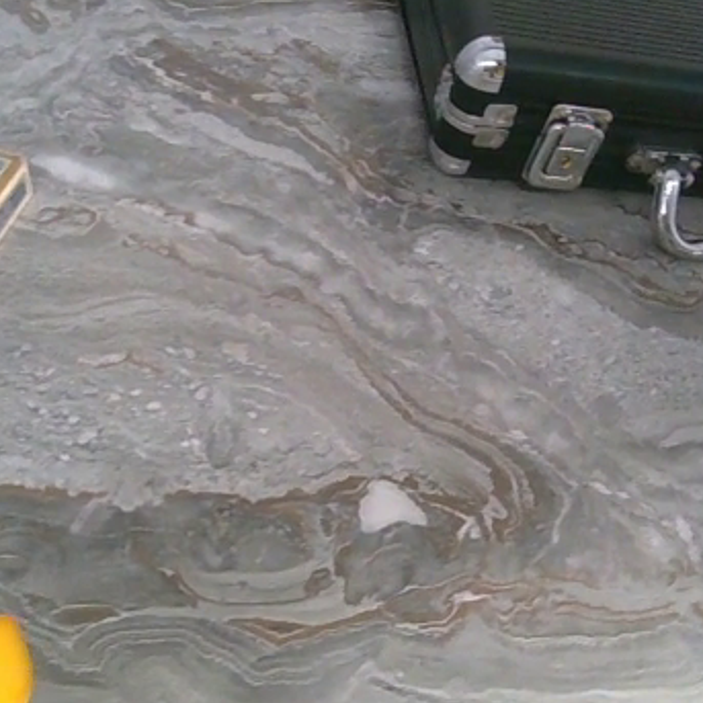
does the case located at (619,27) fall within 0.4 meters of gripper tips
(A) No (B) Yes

B

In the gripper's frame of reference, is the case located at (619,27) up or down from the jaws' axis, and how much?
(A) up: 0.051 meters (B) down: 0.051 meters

A

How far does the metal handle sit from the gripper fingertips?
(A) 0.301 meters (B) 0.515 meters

A

